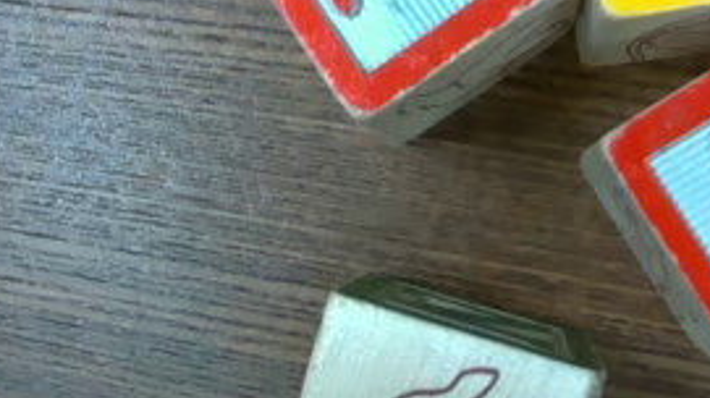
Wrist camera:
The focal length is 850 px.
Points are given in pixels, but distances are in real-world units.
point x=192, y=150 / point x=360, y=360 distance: 0.049 m
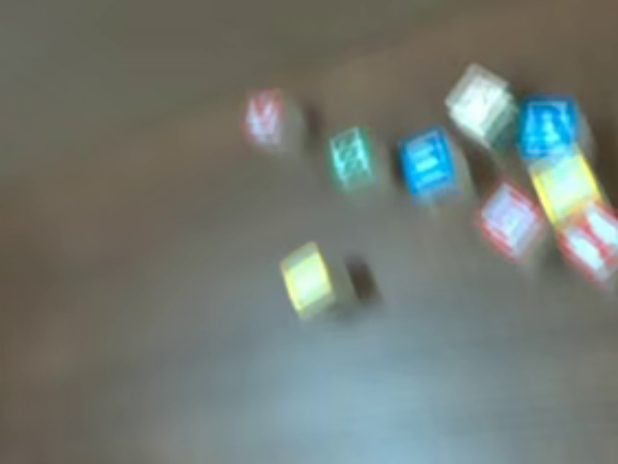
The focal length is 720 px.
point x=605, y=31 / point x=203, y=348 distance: 0.340 m
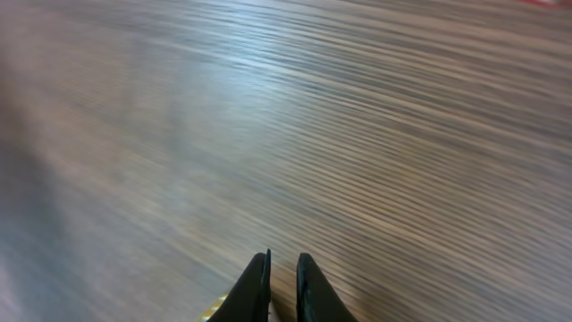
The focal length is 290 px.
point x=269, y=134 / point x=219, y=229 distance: 0.057 m
